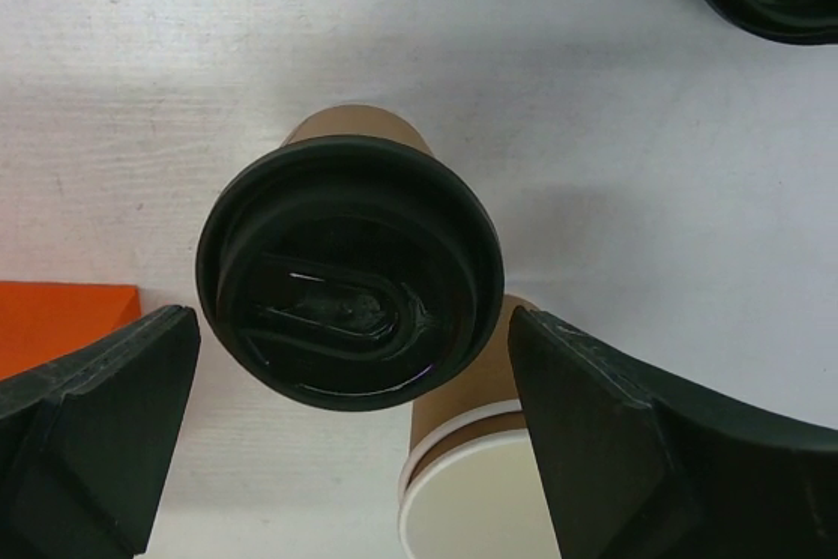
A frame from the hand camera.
(1) If a person looks straight into the lens, is the unlidded cup at pixel [478, 508] on their right side relative to the black lid at pixel [350, 272]?
Solution: no
(2) Looking at the front of a transparency of this image, is the black lid at pixel [350, 272] on the left or right of the unlidded cup at pixel [478, 508]?
Solution: left
